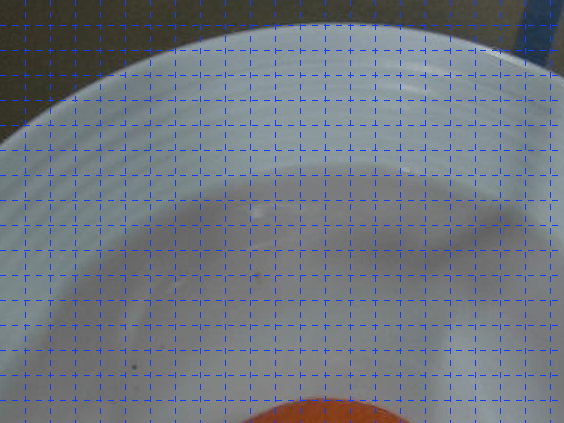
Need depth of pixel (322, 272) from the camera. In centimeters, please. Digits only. 16.3
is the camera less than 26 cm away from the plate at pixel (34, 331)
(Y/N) Y.
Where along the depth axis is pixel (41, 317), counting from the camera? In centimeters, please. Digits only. 14.2
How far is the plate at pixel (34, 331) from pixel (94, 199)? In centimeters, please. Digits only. 3.1
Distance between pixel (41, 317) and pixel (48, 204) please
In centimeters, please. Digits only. 2.5
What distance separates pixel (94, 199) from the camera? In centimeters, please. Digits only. 13.9
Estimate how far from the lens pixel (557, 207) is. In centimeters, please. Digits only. 14.9
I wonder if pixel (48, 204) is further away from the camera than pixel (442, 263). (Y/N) N.
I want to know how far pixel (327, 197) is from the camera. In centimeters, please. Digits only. 15.2
